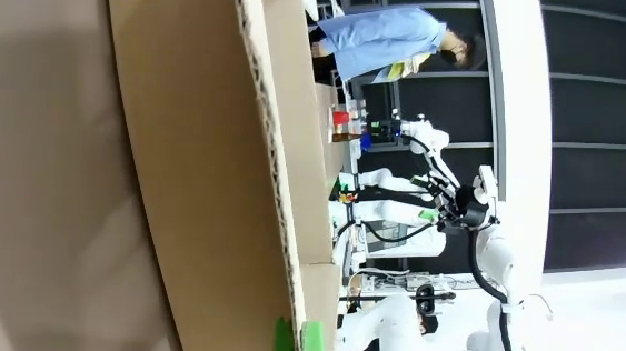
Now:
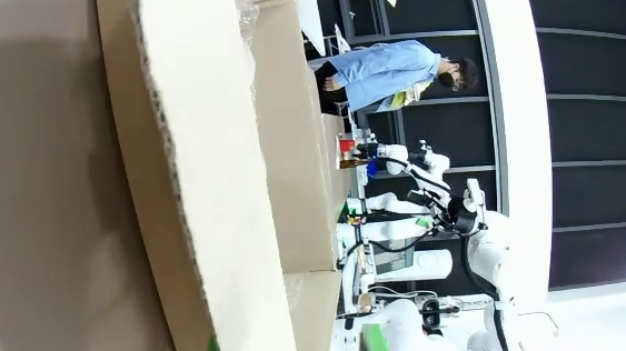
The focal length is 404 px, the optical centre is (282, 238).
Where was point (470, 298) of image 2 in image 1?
[463, 276]
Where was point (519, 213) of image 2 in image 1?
[517, 193]
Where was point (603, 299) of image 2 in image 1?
[598, 284]
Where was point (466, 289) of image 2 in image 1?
[459, 267]
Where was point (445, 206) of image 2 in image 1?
[452, 195]
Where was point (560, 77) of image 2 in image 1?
[564, 56]
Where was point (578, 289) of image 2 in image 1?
[574, 272]
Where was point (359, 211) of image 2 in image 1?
[352, 187]
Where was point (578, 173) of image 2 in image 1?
[579, 155]
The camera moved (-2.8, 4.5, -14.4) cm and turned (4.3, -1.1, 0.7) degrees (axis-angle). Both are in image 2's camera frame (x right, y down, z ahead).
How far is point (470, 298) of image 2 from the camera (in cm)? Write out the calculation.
In image 1: (463, 276)
Lens distortion: too large to triangulate
Depth ≈ 534.3 cm
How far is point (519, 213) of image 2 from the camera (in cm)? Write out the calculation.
In image 1: (517, 193)
Lens distortion: too large to triangulate
Depth ≈ 452.4 cm
